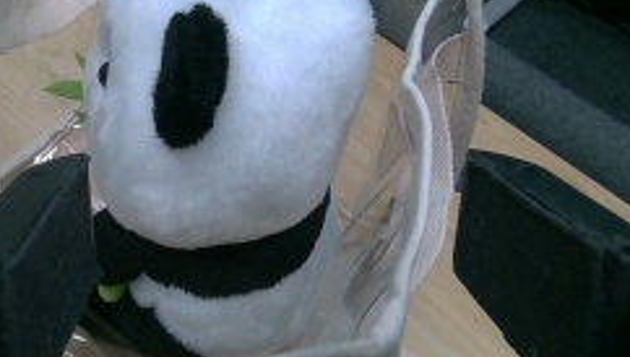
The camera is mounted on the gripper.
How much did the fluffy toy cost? The photo can't tell me that.
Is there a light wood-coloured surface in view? Yes, a light wood-coloured surface can be seen beneath the objects.
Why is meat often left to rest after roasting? Resting lets the juices settle back through the meat so it stays moist when cut.
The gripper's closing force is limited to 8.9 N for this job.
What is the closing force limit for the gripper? 8.9 N
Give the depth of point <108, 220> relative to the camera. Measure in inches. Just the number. 9.2
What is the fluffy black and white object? It is a plush panda toy.
